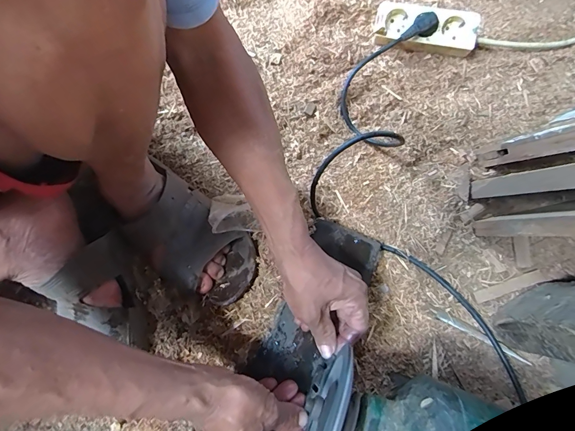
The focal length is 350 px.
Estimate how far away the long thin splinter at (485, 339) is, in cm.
46.5
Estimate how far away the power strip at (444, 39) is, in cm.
57.0
